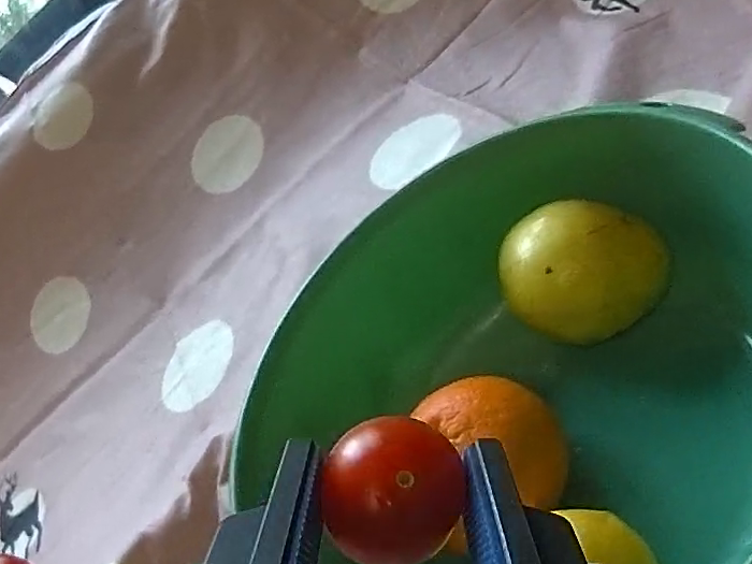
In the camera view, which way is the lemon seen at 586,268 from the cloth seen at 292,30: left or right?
right
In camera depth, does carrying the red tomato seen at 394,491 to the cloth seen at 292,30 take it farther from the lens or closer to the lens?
farther
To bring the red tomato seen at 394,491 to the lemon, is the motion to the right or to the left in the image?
right
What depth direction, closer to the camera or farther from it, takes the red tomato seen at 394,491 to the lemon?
farther
